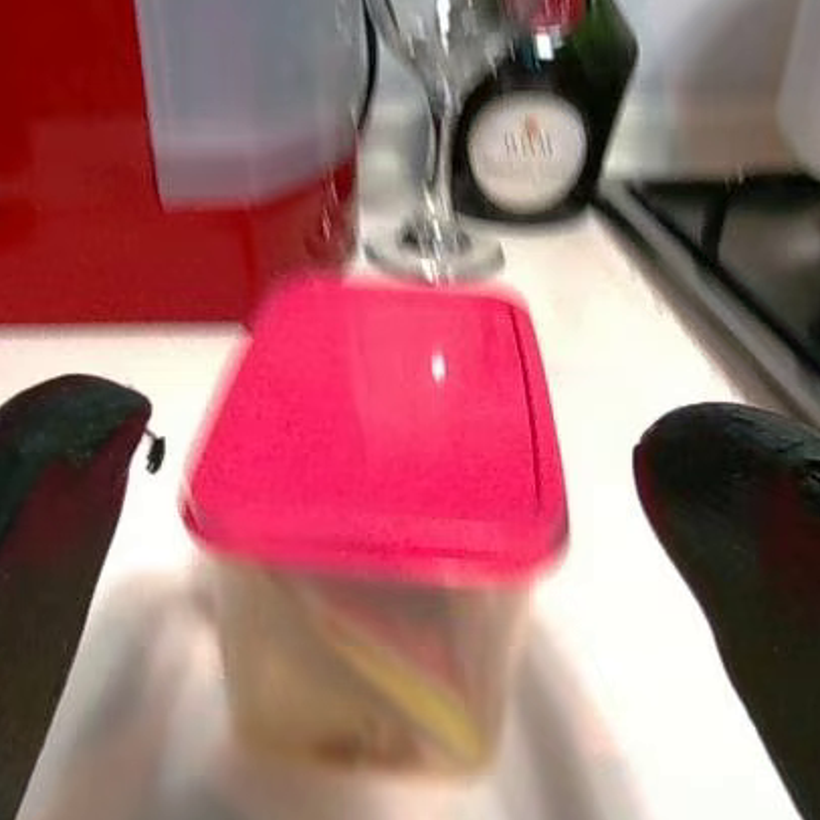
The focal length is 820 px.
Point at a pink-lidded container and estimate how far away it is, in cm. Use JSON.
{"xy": [372, 501], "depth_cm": 12.7}
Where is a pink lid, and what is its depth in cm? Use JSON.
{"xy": [382, 445], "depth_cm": 14.0}
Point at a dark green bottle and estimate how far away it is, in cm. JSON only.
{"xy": [534, 128], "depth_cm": 37.9}
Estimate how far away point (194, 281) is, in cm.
30.7
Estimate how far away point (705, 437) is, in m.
0.09
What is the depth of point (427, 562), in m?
0.12
